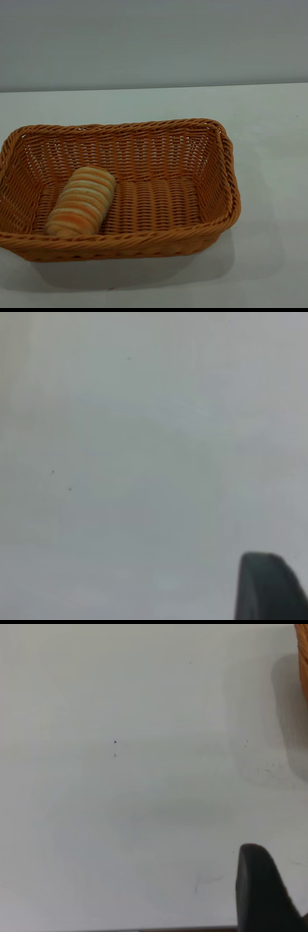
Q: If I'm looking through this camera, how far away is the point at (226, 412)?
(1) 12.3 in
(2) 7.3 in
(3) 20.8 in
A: 3
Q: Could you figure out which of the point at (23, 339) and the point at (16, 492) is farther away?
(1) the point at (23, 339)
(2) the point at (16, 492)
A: 1
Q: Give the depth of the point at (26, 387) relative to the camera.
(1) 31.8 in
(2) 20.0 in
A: 2
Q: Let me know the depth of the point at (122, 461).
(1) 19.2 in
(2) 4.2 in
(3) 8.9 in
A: 1
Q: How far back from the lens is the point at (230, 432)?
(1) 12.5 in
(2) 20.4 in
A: 2
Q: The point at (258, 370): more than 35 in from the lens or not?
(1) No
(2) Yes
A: 1
